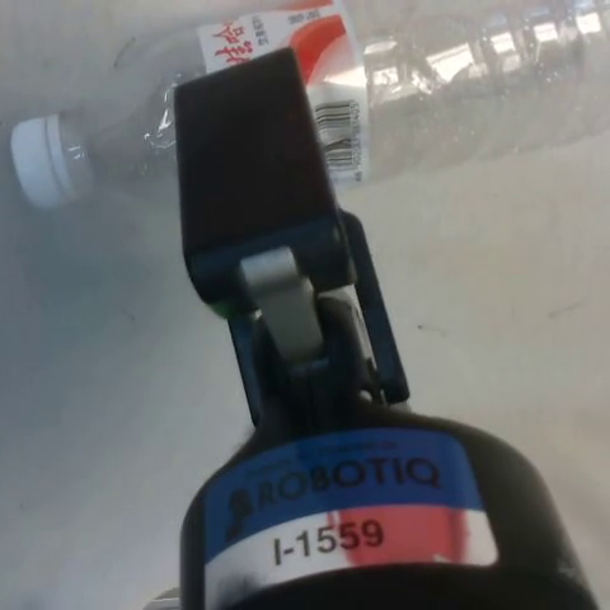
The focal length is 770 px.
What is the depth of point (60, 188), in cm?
27.4
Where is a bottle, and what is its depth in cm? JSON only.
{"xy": [472, 76], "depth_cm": 24.7}
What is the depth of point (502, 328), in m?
0.404
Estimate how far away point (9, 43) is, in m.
0.283
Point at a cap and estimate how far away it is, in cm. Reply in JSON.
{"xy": [45, 159], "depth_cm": 26.9}
